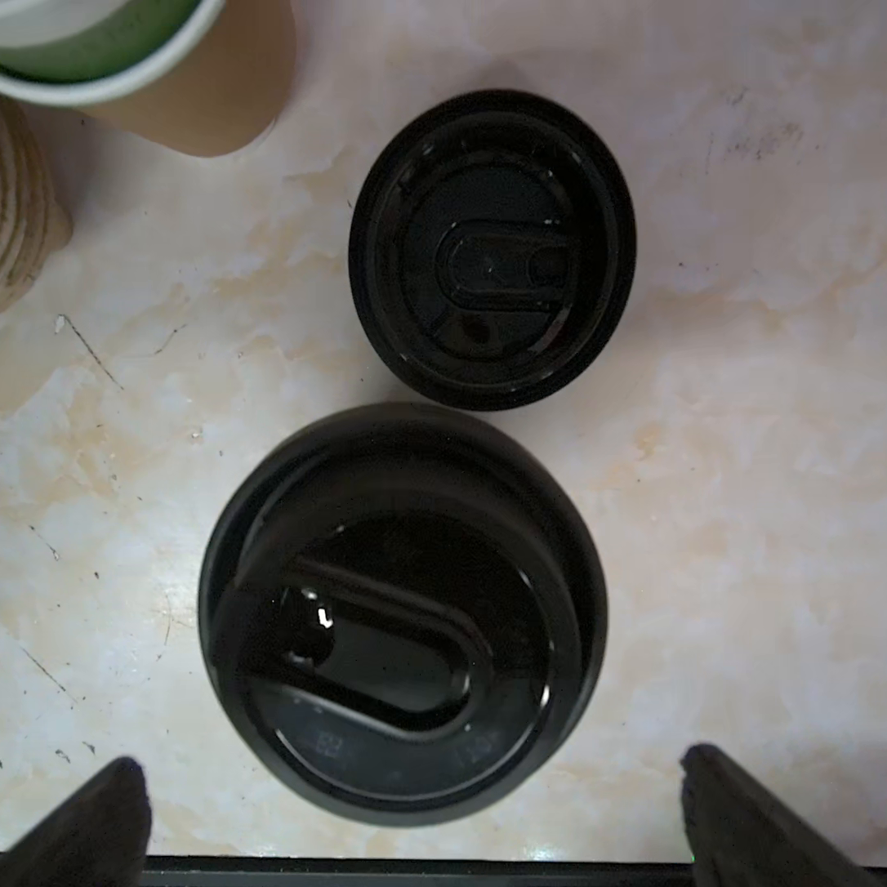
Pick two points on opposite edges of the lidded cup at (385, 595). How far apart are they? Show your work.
Real size ≈ 8.2 cm
Edges: (264, 458), (537, 769)
Size in the image = √((537 - 264)² + (769 - 458)²) = 414 px
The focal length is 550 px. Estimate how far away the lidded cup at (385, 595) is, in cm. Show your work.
Depth = focal length · real size / size in the image = 550 · 8.2 / 414 = 10.9 cm
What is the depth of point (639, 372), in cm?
21.6
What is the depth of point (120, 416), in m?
0.225
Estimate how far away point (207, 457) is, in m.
0.227
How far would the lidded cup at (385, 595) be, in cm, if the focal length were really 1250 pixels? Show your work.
Depth = focal length · real size / size in the image = 1250 · 8.2 / 414 = 24.8 cm
